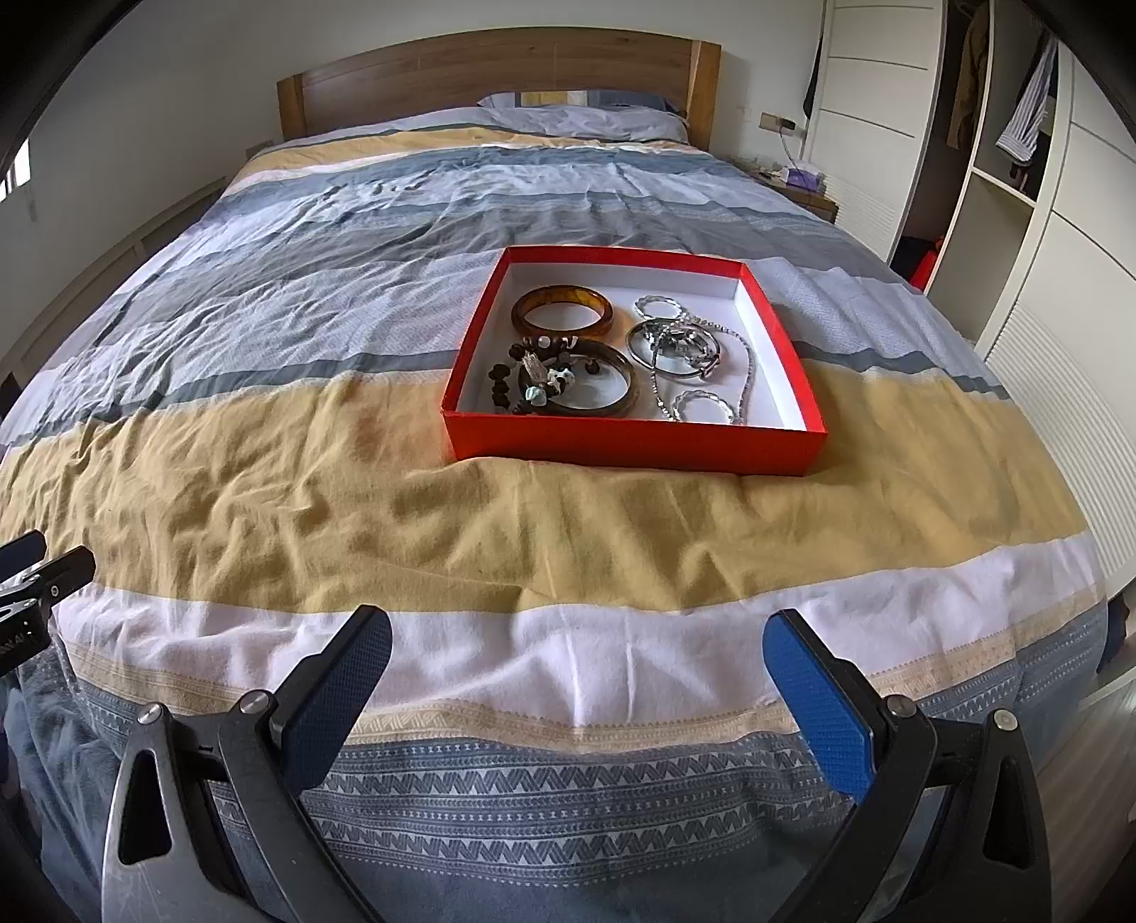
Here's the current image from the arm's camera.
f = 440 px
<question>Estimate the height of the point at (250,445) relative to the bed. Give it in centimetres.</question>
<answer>Its height is 0.0cm.</answer>
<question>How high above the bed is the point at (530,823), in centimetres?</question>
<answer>Its height is 2.3cm.</answer>
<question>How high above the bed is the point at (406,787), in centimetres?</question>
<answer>Its height is 1.7cm.</answer>
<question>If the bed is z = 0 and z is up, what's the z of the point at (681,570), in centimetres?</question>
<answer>It's 0.0cm up.</answer>
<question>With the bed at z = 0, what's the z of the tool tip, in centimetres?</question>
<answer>The drop is 4.9cm.</answer>
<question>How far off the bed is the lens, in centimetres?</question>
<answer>It's 17.3cm up.</answer>
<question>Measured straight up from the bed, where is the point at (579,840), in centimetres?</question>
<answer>It's 2.3cm up.</answer>
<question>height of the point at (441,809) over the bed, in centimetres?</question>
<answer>Its height is 1.8cm.</answer>
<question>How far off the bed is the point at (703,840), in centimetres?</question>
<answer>Its height is 1.9cm.</answer>
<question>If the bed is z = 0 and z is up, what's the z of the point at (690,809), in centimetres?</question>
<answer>Its height is 1.9cm.</answer>
